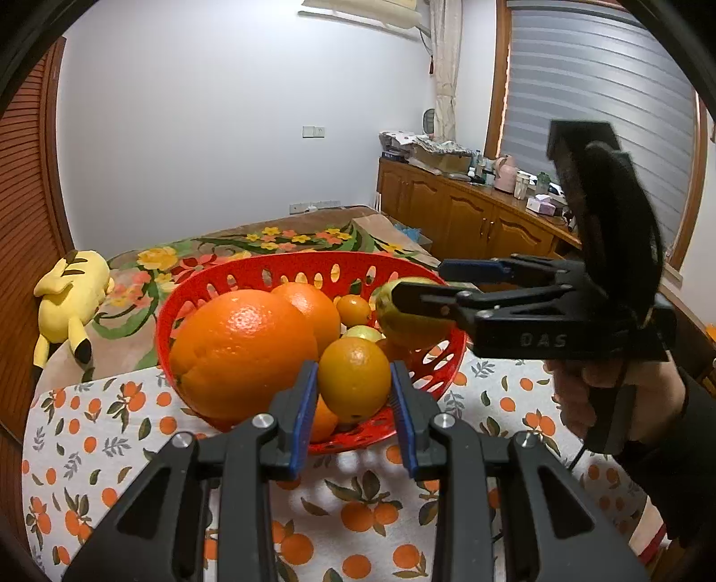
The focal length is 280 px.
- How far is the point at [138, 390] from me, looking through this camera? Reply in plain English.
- The distance between the lens and the point at [138, 390] is 22.0 cm.
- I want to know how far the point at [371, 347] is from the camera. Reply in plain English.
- Along the camera's viewing axis, the point at [371, 347] is 11.7 cm out.
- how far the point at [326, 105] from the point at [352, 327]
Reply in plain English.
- The distance separating the point at [326, 105] and the point at [352, 327] is roughly 202.4 cm.
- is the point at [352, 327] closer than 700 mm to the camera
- yes
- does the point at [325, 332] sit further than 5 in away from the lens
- yes
